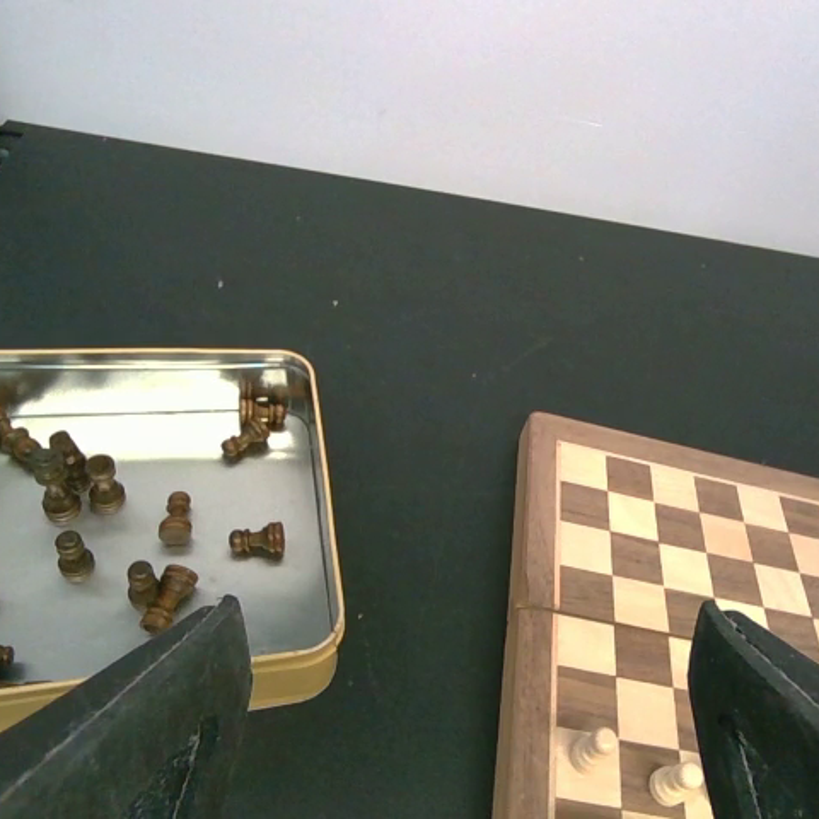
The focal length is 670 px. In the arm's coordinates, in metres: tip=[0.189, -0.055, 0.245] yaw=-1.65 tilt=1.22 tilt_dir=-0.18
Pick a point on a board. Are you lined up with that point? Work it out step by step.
Board: pixel (638, 529)
Where the gripper would land if lowered vertically: below the image
Offset right in the image ≈ 0.153 m
Offset up in the image ≈ 0.184 m
Image right, in the arm's axes = (cos(yaw), sin(yaw)) = (cos(-1.65), sin(-1.65)) = (-0.079, -0.997)
Image up, in the arm's axes = (-sin(yaw), cos(yaw)) = (0.997, -0.079)
Move = offset right * image right + offset up * image up = 0.153 * (-0.079, -0.997) + 0.184 * (0.997, -0.079) = (0.171, -0.167) m
New position = tip + move = (0.189, -0.055) + (0.171, -0.167) = (0.360, -0.222) m
Length of the move = sqrt(0.171^2 + (-0.167)^2) = 0.239 m
Lined up (within 0.02 m)? 0.239 >= 0.02, so no
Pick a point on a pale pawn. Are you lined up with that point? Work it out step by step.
Pale pawn: pixel (592, 746)
Where the gripper would land if lowered vertically: below the image
Offset right in the image ≈ 0.103 m
Offset up in the image ≈ 0.054 m
Image right, in the arm's axes = (cos(yaw), sin(yaw)) = (cos(-1.65), sin(-1.65)) = (-0.079, -0.997)
Image up, in the arm's axes = (-sin(yaw), cos(yaw)) = (0.997, -0.079)
Move = offset right * image right + offset up * image up = 0.103 * (-0.079, -0.997) + 0.054 * (0.997, -0.079) = (0.046, -0.107) m
New position = tip + move = (0.189, -0.055) + (0.046, -0.107) = (0.235, -0.162) m
Length of the move = sqrt(0.046^2 + (-0.107)^2) = 0.116 m
Lined up (within 0.02 m)? 0.116 >= 0.02, so no
